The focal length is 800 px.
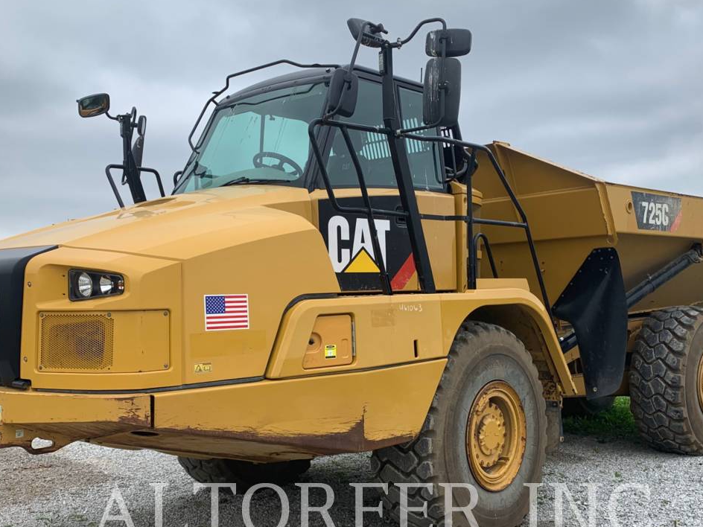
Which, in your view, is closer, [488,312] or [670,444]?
[488,312]

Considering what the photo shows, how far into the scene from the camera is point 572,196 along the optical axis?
20.1ft

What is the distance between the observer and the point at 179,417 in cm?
329

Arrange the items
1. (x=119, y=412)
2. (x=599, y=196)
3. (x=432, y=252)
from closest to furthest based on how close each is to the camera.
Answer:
(x=119, y=412), (x=432, y=252), (x=599, y=196)

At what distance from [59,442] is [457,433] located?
2.07 meters

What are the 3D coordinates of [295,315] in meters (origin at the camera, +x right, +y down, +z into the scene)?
(-0.26, 0.24, 3.62)

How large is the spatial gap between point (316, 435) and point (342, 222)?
1.14 meters

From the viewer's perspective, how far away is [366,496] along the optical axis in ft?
18.5

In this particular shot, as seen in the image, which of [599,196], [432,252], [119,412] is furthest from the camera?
[599,196]

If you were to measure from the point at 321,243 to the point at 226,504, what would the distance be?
254 cm

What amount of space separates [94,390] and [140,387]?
0.20m

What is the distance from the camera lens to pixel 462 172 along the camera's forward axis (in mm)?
5273

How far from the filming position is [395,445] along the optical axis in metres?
4.25

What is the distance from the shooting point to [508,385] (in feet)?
15.7

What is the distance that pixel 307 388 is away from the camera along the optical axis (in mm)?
3660

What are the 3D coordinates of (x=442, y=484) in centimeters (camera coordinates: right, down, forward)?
(49, 119, 424)

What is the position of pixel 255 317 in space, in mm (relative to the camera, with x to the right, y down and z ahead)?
(-424, 240, 3521)

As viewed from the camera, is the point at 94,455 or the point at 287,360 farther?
the point at 94,455

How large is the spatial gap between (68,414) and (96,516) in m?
2.56

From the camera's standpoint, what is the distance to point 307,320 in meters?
3.65

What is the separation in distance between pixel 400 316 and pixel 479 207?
6.84ft

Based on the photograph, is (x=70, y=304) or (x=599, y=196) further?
(x=599, y=196)

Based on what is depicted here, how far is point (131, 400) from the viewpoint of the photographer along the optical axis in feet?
10.5
